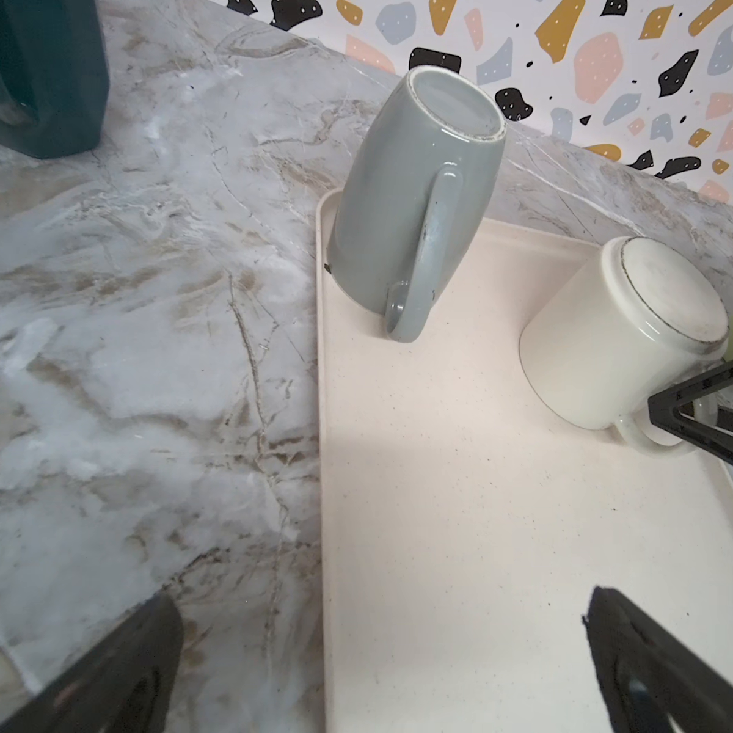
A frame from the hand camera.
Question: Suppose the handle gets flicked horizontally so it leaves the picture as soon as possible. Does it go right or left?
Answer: right

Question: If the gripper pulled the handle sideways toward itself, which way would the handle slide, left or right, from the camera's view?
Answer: left

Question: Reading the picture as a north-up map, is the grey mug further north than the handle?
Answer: yes

